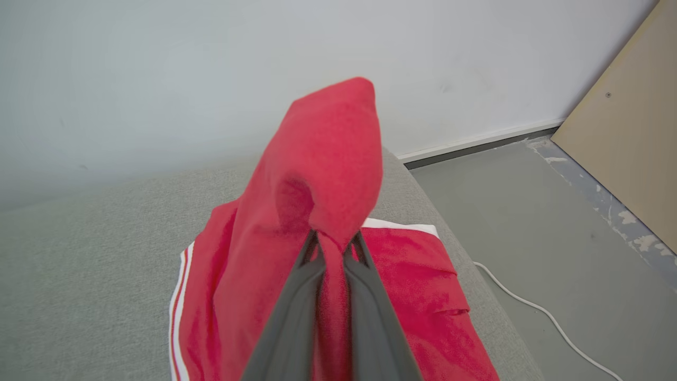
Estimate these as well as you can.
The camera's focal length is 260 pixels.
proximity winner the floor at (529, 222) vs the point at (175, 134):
The point at (175, 134)
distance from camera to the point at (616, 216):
80.0 cm
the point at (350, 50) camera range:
45.4 cm
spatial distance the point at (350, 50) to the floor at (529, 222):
73.2 cm
